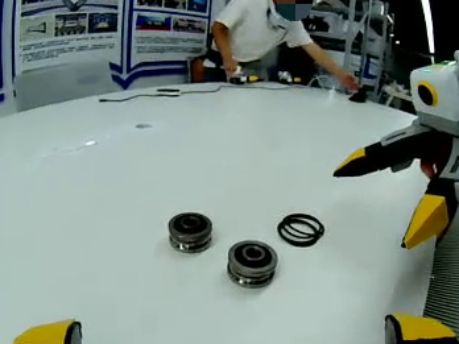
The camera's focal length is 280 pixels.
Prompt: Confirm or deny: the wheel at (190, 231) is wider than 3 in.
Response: Nope.

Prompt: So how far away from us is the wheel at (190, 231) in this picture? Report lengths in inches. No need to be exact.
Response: 10

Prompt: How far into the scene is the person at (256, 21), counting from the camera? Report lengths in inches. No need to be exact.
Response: 54

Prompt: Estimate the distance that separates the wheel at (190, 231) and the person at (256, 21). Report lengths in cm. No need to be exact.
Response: 152

